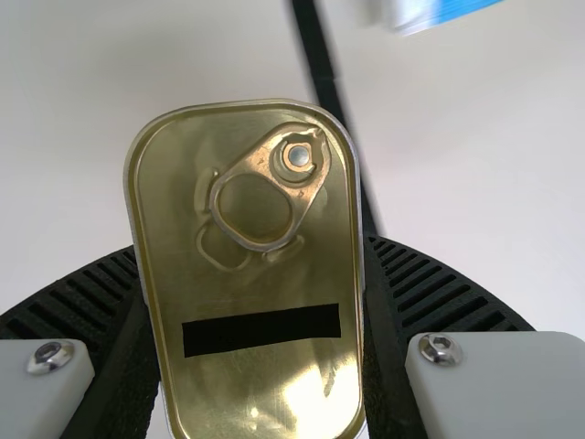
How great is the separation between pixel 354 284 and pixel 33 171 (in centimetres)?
25.1

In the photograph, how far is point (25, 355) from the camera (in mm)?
64

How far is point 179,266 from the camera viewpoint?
0.276ft

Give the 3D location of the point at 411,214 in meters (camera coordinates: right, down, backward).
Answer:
(0.077, -0.003, -0.234)

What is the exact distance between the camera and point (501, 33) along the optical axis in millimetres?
223

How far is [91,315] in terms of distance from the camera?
0.078 metres

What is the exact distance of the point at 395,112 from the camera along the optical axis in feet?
0.752

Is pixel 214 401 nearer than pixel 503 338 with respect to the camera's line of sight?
No

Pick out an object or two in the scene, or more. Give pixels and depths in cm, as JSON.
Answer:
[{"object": "tin", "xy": [257, 284], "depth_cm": 8.7}]

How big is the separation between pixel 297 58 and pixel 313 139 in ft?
0.553

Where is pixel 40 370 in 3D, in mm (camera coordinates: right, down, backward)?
(-44, 26, -61)

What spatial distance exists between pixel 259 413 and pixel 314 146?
0.068 m

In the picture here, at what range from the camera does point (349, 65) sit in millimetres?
228

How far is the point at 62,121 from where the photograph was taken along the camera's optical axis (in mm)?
238

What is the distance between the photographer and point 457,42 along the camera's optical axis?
224mm

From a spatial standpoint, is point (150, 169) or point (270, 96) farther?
point (270, 96)
